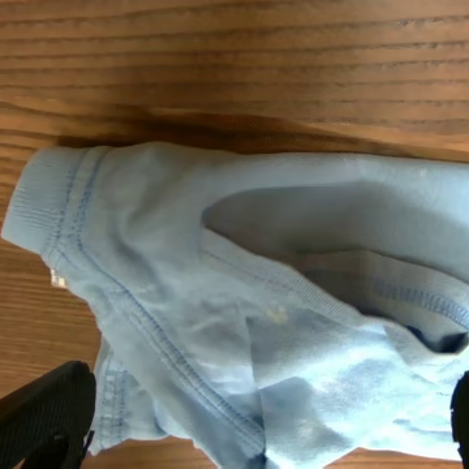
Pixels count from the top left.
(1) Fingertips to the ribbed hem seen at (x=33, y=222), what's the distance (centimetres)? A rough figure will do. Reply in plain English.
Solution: The fingertips are 11 cm from the ribbed hem seen at (x=33, y=222).
